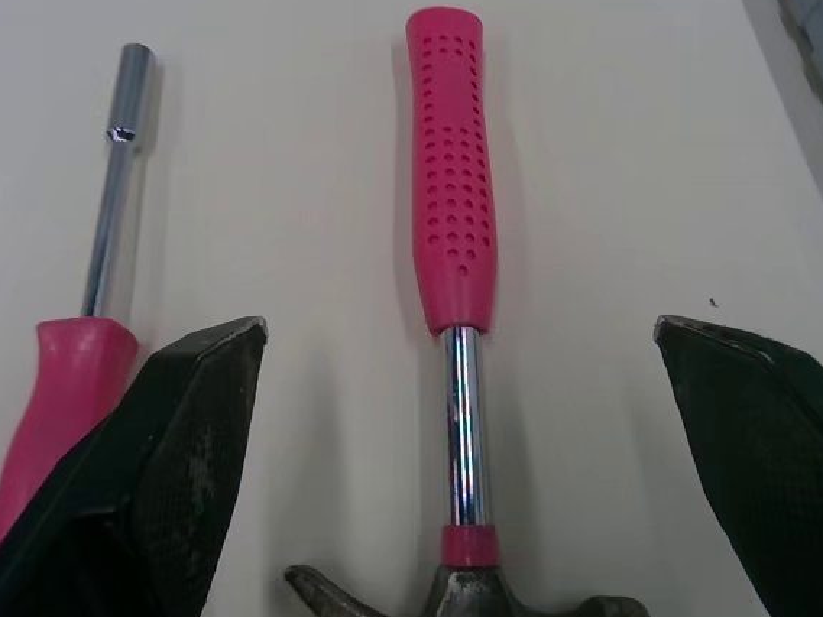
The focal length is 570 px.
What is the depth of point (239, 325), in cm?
9.3
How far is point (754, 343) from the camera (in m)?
0.08
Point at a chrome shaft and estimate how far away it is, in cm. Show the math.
Position in the image: (469, 497)
Endpoints: (459, 326), (471, 524)
Size in pixels = √((471 - 459)² + (524 - 326)²) = 198 px
Physical size ≈ 4.3 cm
Distance = focal length · physical size / size in pixels = 570 · 4.3 / 198 = 12.4 cm
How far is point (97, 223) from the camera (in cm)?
15.0
